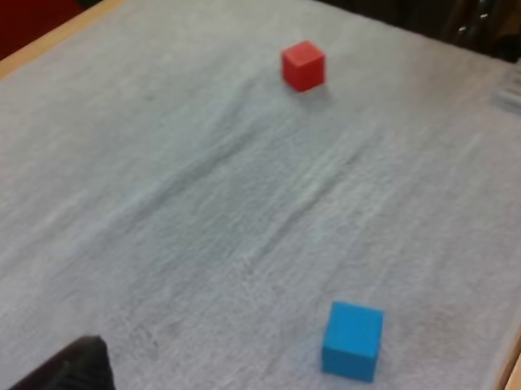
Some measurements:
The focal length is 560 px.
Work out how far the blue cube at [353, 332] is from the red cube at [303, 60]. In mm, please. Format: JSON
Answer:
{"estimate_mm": 259}
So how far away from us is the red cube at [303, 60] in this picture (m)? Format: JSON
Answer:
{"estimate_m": 0.489}
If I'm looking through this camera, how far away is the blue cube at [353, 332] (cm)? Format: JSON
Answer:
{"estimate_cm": 31.2}
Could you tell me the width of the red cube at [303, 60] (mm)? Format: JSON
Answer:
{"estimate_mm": 42}
